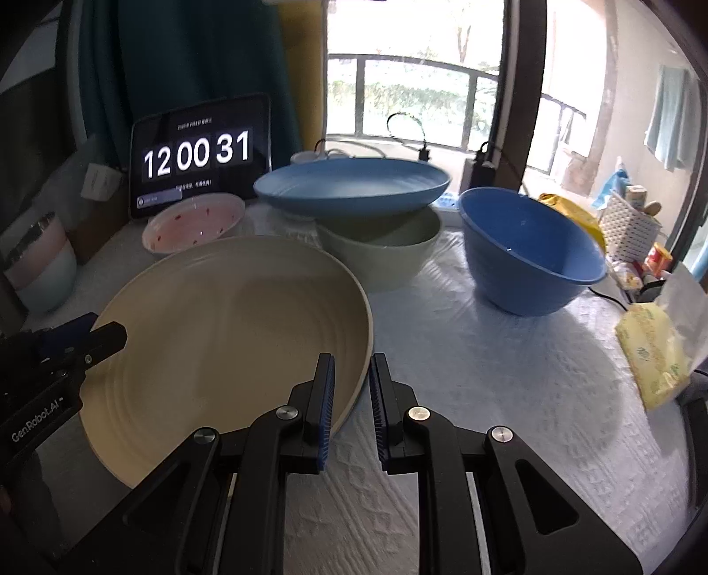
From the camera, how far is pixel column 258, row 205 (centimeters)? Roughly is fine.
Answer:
~38 centimeters
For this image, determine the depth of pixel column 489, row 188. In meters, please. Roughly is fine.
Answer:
~0.26 meters
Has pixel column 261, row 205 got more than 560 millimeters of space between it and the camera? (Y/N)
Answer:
N
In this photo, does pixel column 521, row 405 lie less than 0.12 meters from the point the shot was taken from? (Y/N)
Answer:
N
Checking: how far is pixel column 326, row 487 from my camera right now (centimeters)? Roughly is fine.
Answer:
~13 centimeters
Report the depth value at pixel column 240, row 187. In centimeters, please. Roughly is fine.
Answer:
~36 centimeters
